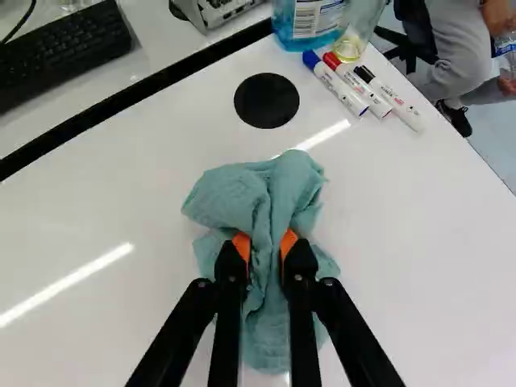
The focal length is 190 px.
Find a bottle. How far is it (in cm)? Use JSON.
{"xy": [305, 26], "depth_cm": 24.5}
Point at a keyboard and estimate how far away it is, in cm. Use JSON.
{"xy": [58, 52], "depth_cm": 25.1}
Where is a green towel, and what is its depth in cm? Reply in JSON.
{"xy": [259, 199], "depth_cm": 13.0}
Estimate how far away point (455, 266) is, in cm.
21.3
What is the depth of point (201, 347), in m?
0.197
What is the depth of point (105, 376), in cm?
19.0
